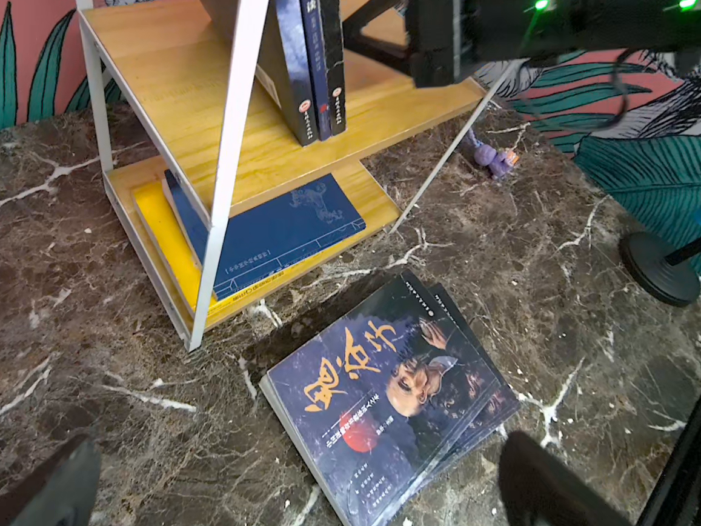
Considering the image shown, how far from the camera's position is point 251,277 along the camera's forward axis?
1.255ft

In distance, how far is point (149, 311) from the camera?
1.287ft

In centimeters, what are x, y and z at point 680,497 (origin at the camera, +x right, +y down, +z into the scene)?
(34.3, 22.9, 50.9)

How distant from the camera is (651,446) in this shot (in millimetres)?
528

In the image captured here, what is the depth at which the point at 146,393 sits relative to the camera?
0.358 m

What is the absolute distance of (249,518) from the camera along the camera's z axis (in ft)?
1.143

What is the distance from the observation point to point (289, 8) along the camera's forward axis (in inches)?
7.05

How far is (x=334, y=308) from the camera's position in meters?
0.472

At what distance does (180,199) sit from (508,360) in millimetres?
409

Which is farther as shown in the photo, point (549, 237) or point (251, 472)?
point (549, 237)

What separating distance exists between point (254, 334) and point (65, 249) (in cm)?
21.3

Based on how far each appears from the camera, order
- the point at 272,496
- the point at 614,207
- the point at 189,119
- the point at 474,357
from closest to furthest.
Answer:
1. the point at 189,119
2. the point at 272,496
3. the point at 474,357
4. the point at 614,207

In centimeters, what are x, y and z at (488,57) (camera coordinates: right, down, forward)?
(8.1, -11.6, 24.8)

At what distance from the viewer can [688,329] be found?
2.143 feet

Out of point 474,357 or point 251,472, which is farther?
point 474,357

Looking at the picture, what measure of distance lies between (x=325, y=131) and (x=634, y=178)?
73.8 centimetres

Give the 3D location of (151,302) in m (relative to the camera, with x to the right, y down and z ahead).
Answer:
(-0.204, 0.038, 0.397)

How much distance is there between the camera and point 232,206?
0.234 meters

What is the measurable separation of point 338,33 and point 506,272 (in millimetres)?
451

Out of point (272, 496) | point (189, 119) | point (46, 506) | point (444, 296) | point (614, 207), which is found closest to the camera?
point (46, 506)

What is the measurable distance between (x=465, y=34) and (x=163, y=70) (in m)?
0.202

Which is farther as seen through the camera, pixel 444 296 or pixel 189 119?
pixel 444 296

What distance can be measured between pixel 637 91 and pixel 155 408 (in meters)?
0.852
